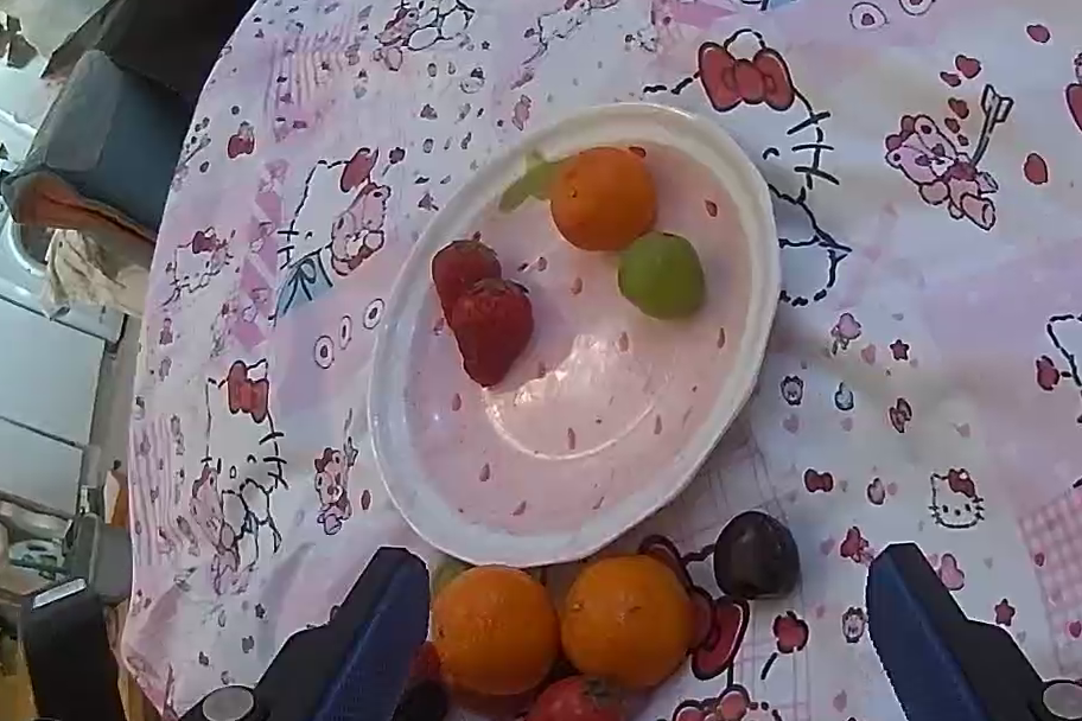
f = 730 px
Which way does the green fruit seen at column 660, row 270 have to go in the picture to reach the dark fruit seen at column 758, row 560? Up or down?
Down
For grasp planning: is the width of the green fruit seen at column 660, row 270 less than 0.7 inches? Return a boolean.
False
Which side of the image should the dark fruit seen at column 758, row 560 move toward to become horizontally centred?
Left
